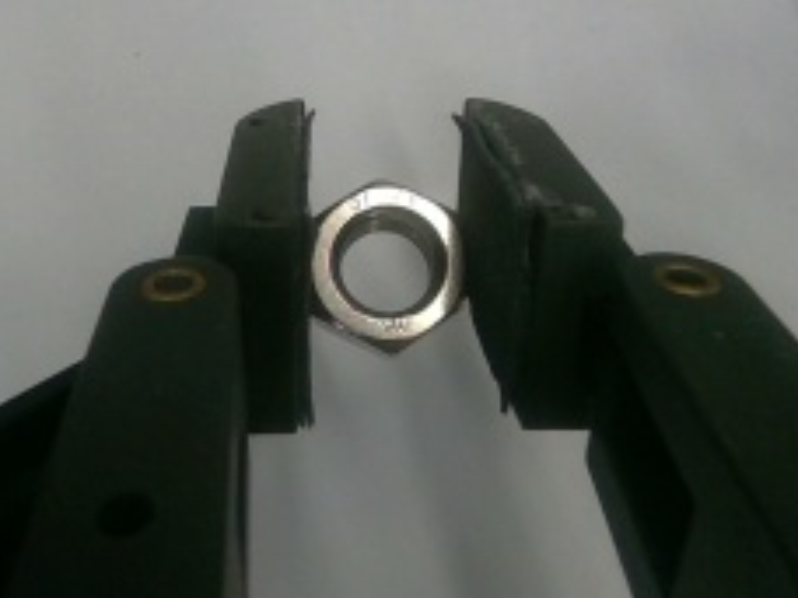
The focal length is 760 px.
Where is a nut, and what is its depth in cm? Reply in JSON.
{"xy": [379, 208], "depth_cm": 9.1}
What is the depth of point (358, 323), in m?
0.086
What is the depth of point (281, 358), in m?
0.081
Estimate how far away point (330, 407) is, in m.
0.129
